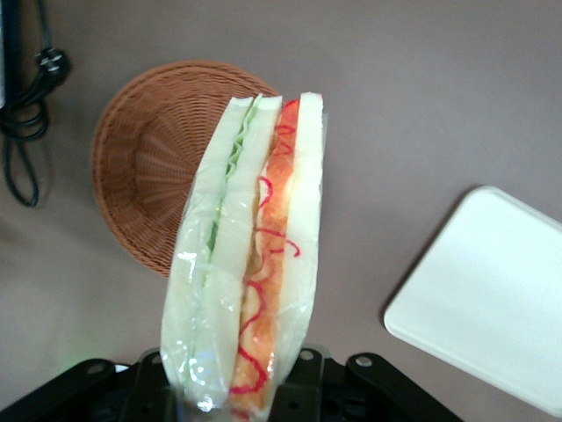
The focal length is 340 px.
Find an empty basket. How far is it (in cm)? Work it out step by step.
Pixel: (145, 167)
Edge pixels: (112, 232), (215, 61)
Apparent size = √((215 − 112)² + (232 − 61)²) = 200 px
Physical size ≈ 25.9 cm
Distance from the camera = focal length × physical size ÷ apparent size = 340 × 25.9 ÷ 200 = 44.0 cm
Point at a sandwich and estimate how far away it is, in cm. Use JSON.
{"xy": [250, 254], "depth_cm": 11.9}
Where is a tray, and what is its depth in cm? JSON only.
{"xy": [493, 289], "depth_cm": 51.4}
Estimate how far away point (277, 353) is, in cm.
10.3
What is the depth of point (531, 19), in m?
0.414
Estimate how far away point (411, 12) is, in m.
0.418
